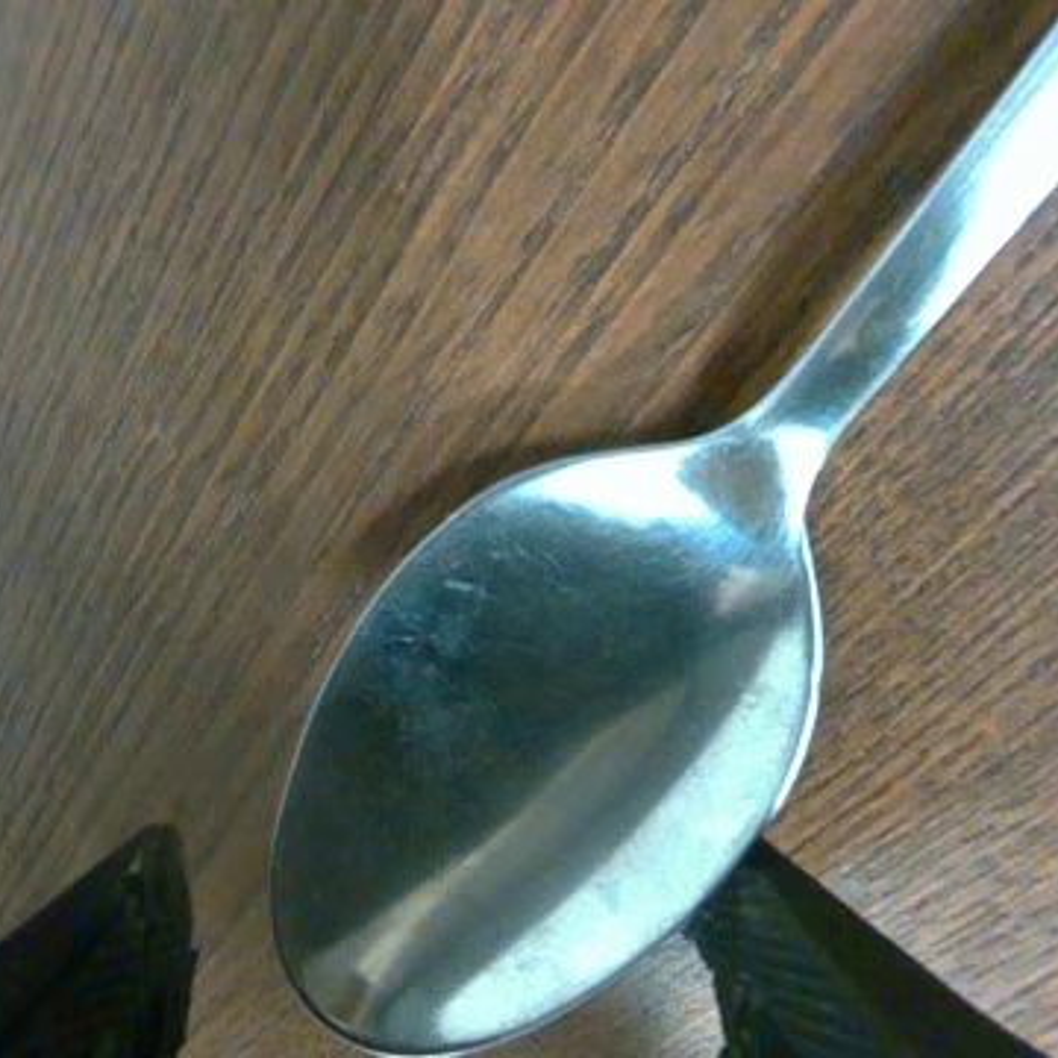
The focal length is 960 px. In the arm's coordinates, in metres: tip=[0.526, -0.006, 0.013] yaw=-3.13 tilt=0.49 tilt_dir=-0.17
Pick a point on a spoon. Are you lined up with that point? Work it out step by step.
Spoon: pixel (556, 747)
Spot straight below the gripper: (439, 875)
Gap right in the image ≈ 0.010 m
Gap up in the image ≈ 0.017 m
Image right, in the arm's axes = (cos(yaw), sin(yaw)) = (cos(-3.13), sin(-3.13)) = (-1.000, -0.012)
Image up, in the arm's axes = (-sin(yaw), cos(yaw)) = (0.012, -1.000)
Move = gap right × image right + gap up × image up = 0.010 × (-1.000, -0.012) + 0.017 × (0.012, -1.000) = (-0.010, -0.017) m
New position = tip + move = (0.526, -0.006) + (-0.010, -0.017) = (0.516, -0.023) m
Length of the move = √((-0.010)² + (-0.017)²) = 0.01972 m
Lined up (within 0.02 m)? 0.01972 < 0.02, so yes
